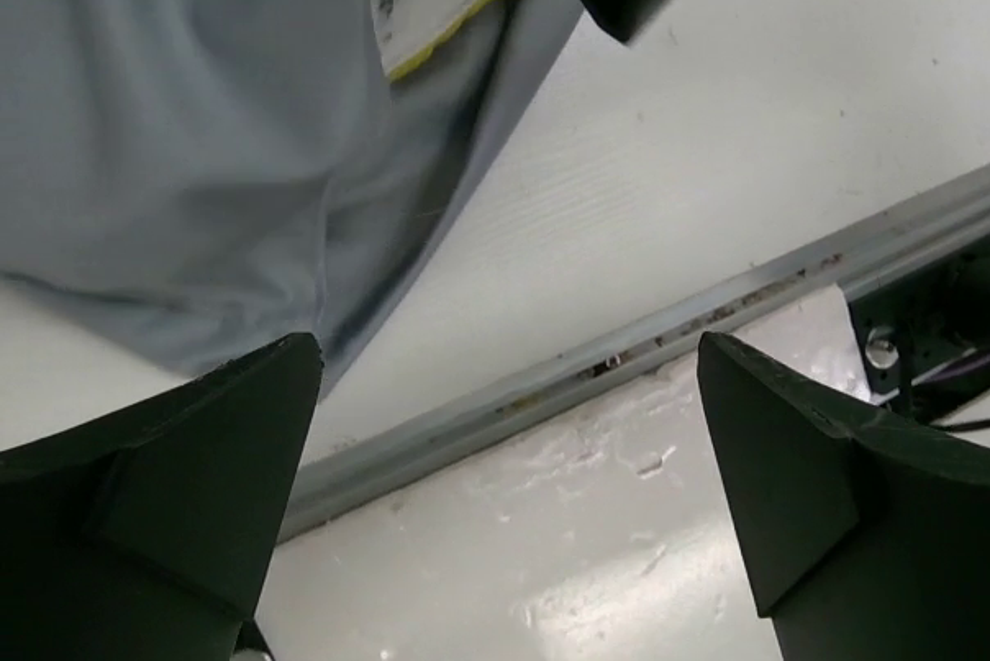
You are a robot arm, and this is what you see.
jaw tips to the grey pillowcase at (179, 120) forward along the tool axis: 10.2 centimeters
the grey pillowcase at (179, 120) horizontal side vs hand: Left
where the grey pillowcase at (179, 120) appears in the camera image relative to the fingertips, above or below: Above
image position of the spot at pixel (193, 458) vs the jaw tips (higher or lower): Lower
